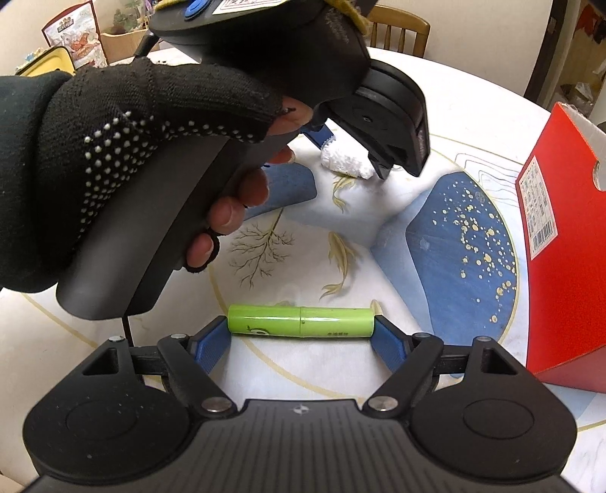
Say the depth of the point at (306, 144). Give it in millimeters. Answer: approximately 256 millimeters
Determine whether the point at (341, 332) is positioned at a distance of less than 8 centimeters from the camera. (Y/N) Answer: N
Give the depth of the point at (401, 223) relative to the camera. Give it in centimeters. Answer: approximately 20.5 centimeters
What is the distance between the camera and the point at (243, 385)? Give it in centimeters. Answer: approximately 14.5 centimeters
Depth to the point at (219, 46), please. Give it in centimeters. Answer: approximately 6.6 centimeters
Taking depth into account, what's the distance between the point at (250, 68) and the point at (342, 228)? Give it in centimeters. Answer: approximately 14.2 centimeters
